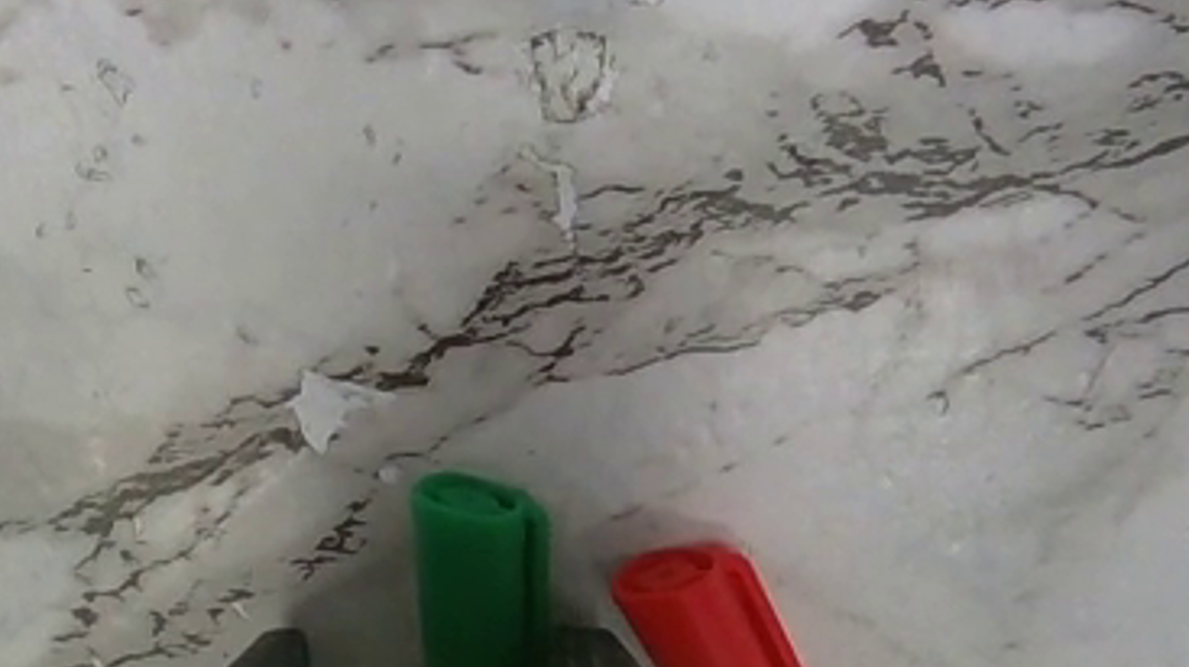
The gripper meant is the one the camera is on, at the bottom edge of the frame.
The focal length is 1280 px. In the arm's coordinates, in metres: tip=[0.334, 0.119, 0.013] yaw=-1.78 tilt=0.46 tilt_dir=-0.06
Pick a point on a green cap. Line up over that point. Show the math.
Green cap: at (477, 529)
Where the gripper would land: (430, 651)
Error right in the picture ~ 0.006 m
Error up in the picture ~ 0.019 m
Picture right, in the arm's axes = (cos(yaw), sin(yaw)) = (cos(-1.78), sin(-1.78)) = (-0.208, -0.978)
Picture up, in the arm's axes = (-sin(yaw), cos(yaw)) = (0.978, -0.208)
Move = error right * picture right + error up * picture up = 0.006 * (-0.208, -0.978) + 0.019 * (0.978, -0.208) = (0.017, -0.010) m
Target = tip + move = (0.334, 0.119) + (0.017, -0.010) = (0.351, 0.109) m
Distance to move = sqrt(0.017**2 + (-0.010)**2) = 0.01972 m
Lined up before the move (within 0.02 m)? 0.01972 < 0.02, so yes
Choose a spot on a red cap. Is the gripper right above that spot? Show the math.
Red cap: at (701, 616)
Where the gripper would land: (430, 651)
Error right in the picture ~ 0.031 m
Error up in the picture ~ 0.008 m
Picture right, in the arm's axes = (cos(yaw), sin(yaw)) = (cos(-1.78), sin(-1.78)) = (-0.208, -0.978)
Picture up, in the arm's axes = (-sin(yaw), cos(yaw)) = (0.978, -0.208)
Move = error right * picture right + error up * picture up = 0.031 * (-0.208, -0.978) + 0.008 * (0.978, -0.208) = (0.001, -0.032) m
Target = tip + move = (0.334, 0.119) + (0.001, -0.032) = (0.335, 0.087) m
Distance to move = sqrt(0.001**2 + (-0.032)**2) = 0.032 m
Lined up (within 0.02 m)? 0.032 >= 0.02, so no
